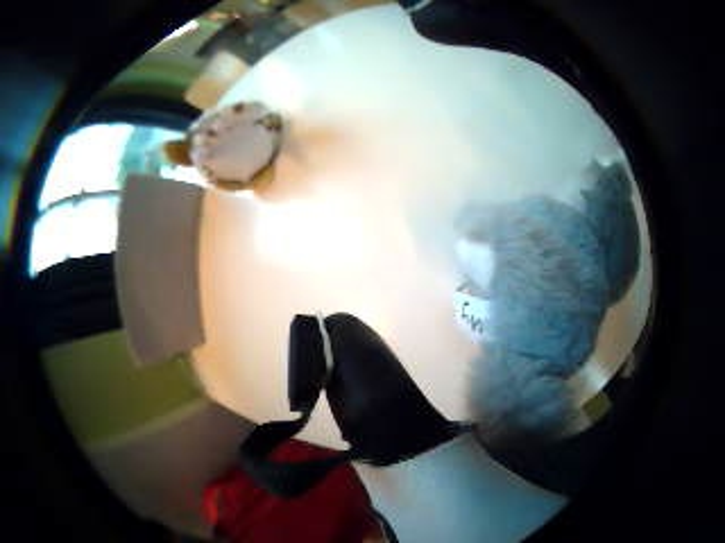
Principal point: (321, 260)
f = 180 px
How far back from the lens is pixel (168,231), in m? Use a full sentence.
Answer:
Pixel (168,231) has a depth from the camera of 0.243 m.
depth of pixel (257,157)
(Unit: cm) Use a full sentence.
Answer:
From where the picture was taken, pixel (257,157) is about 13.6 cm away.
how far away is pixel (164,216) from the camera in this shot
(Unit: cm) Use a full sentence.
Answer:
Pixel (164,216) sits 23.2 cm from the camera.
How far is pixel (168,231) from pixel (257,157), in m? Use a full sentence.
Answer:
The distance from pixel (168,231) to pixel (257,157) is 0.241 m.
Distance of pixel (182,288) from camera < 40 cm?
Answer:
Yes.
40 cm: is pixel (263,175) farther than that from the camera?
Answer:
No.
